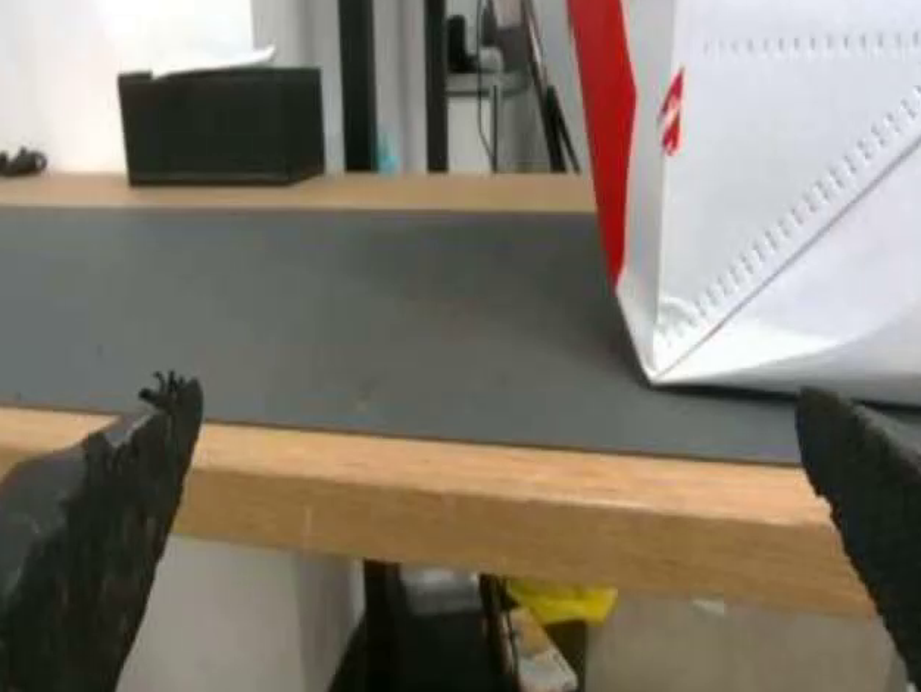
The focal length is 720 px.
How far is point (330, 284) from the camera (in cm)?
40.8
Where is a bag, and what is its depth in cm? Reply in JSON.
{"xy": [865, 84], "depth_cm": 22.2}
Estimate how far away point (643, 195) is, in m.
0.258
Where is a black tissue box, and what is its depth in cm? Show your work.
Pixel: (218, 125)
Endpoints: (124, 127), (323, 125)
Size in pixels = √((323 - 124)² + (127 - 125)²) = 199 px
True size ≈ 22.3 cm
Distance from the camera = focal length · true size / size in pixels = 720 · 22.3 / 199 = 80.7 cm
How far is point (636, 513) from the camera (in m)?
0.206
